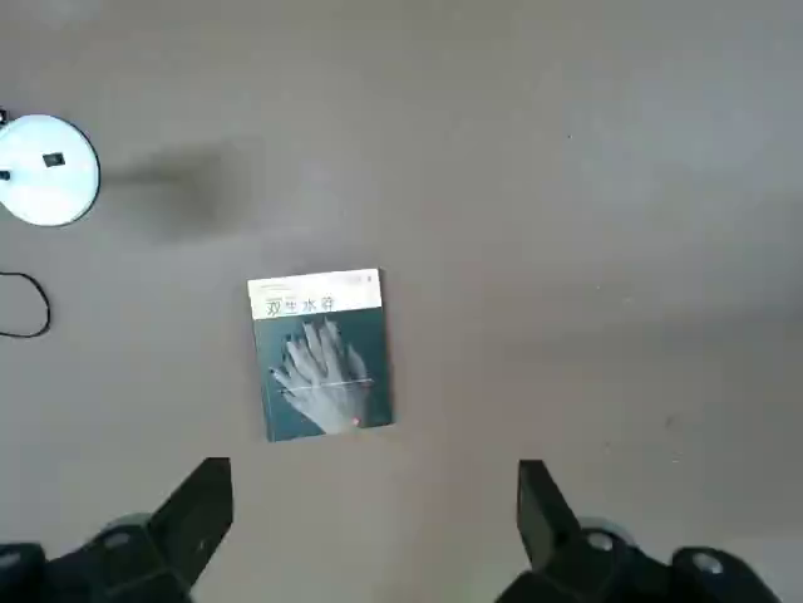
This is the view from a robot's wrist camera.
Relative to the camera, the book sits at a depth of 0.62 metres.
The book has a width of 0.17 metres.
